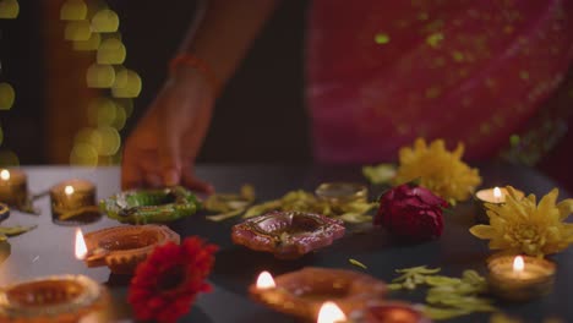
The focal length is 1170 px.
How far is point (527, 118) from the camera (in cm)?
111.9
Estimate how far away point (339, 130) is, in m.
1.19
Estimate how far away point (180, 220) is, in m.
0.90
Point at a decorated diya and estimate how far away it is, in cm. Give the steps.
Pixel: (317, 290)
Edge pixels: (250, 293), (386, 289)
Size in the image = √((386 - 250)² + (293 - 289)²) = 136 px
Actual size ≈ 8.5 cm
Depth = focal length · actual size / size in the image = 1170 · 8.5 / 136 = 73.1 cm
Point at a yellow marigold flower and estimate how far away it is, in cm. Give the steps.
Pixel: (437, 170)
Edge pixels: (399, 154), (476, 185)
Size in the image = √((476 - 399)² + (185 - 154)²) = 83 px
Actual size ≈ 6.5 cm
Depth = focal length · actual size / size in the image = 1170 · 6.5 / 83 = 91.6 cm
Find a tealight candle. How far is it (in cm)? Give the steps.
Pixel: (520, 277)
Edge pixels: (489, 277), (554, 277)
Size in the image = 554 - 489 = 65 px
Actual size ≈ 4.0 cm
Depth = focal length · actual size / size in the image = 1170 · 4.0 / 65 = 72.0 cm
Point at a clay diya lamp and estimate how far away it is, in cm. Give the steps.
Pixel: (288, 233)
Edge pixels: (232, 235), (344, 230)
Size in the image = √((344 - 232)² + (235 - 230)²) = 112 px
Actual size ≈ 7.8 cm
Depth = focal length · actual size / size in the image = 1170 · 7.8 / 112 = 81.5 cm
